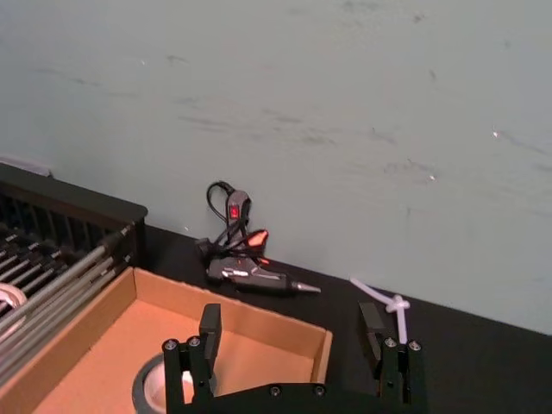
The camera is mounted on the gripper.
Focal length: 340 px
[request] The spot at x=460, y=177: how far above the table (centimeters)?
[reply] It's 16 centimeters up.
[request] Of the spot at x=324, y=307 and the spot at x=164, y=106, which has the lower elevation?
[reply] It's the spot at x=324, y=307.
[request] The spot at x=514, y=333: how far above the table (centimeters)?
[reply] It's 0 centimeters up.
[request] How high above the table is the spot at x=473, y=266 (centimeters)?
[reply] Its height is 6 centimeters.
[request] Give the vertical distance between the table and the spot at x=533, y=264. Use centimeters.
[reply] Its height is 8 centimeters.
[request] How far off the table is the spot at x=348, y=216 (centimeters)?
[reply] It's 9 centimeters up.
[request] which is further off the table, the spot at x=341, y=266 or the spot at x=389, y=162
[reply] It's the spot at x=389, y=162.
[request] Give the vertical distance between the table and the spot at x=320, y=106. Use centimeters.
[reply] Its height is 20 centimeters.
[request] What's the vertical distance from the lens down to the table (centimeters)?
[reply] The camera is at 28 centimeters.
